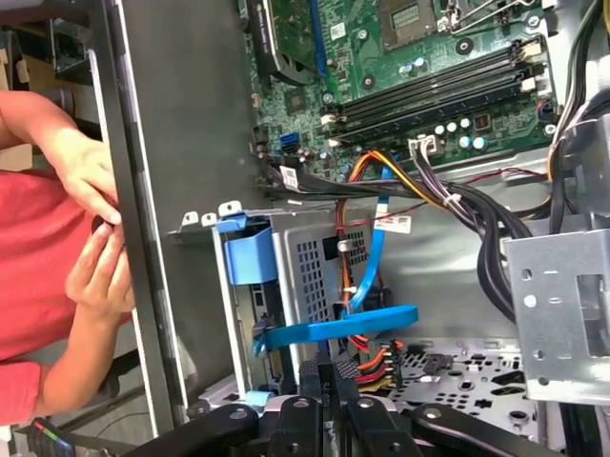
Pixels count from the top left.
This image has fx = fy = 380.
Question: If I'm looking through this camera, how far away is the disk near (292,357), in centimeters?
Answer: 21.3

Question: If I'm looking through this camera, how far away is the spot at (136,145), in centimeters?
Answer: 24.1

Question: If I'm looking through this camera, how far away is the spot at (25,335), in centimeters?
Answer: 64.1

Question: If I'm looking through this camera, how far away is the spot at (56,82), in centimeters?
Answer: 192.2

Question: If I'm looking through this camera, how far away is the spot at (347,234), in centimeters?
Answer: 28.7

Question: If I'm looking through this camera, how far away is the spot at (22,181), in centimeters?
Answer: 67.7

